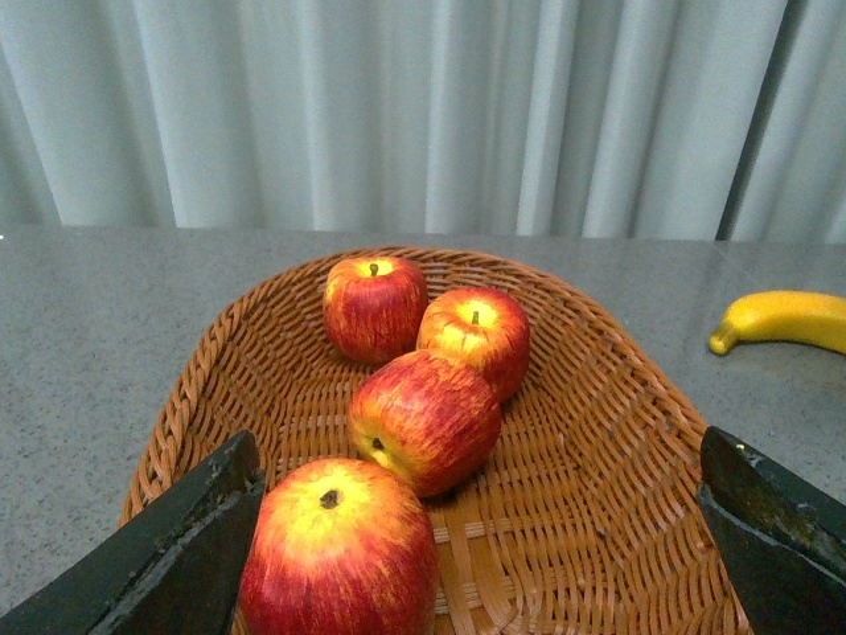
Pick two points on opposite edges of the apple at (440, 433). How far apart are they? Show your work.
Physical size ≈ 6.5 cm
Endpoints: (378, 371), (475, 468)
Size in the image = √((475 − 378)² + (468 − 371)²) = 137 px
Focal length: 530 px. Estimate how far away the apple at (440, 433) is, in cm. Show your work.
Depth = focal length × physical size / size in the image = 530 × 6.5 / 137 = 25.1 cm
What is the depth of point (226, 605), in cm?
8.5
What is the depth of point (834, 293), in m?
0.510
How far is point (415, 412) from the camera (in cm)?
23.3
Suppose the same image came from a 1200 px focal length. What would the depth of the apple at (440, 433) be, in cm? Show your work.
Depth = focal length × physical size / size in the image = 1200 × 6.5 / 137 = 56.9 cm
